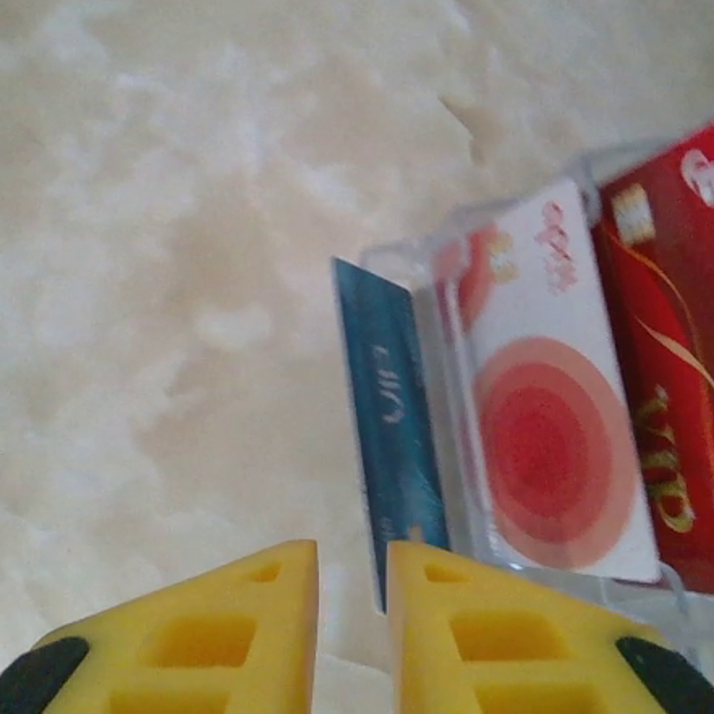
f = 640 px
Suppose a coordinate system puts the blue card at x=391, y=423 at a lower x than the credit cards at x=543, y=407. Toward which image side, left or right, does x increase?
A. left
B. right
B
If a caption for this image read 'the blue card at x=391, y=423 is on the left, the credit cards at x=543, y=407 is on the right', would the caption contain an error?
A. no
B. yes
A
